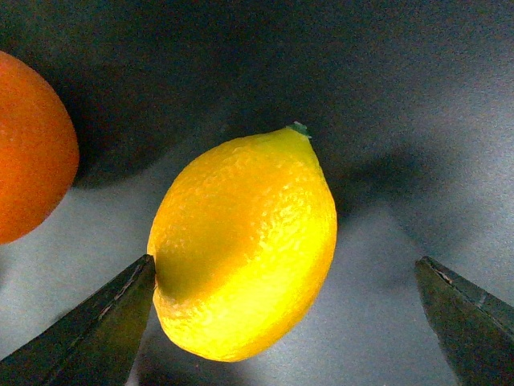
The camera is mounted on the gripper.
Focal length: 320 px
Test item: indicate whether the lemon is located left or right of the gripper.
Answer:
It's left for the lemon.
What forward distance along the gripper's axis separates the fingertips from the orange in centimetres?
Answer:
Close to 4.7 centimetres.
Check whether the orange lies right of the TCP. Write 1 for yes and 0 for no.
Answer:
0
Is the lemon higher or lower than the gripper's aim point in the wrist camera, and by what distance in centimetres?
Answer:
Go 1.6 centimetres up.
